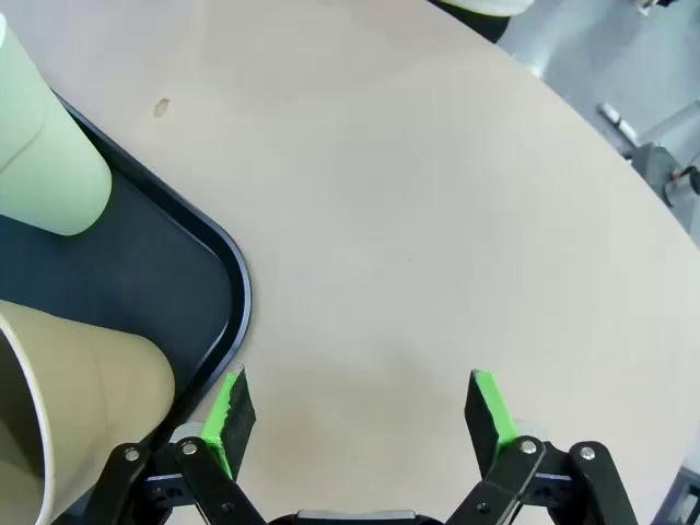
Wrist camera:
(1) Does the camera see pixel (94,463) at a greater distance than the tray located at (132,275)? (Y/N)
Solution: N
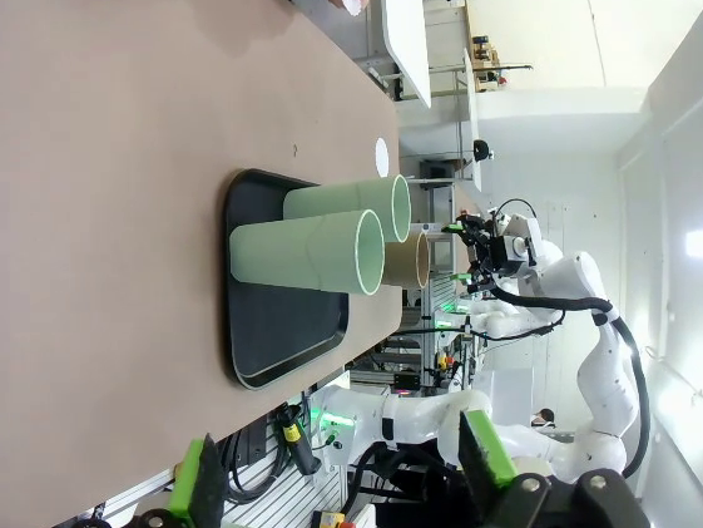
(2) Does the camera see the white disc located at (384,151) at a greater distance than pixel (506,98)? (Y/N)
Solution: N
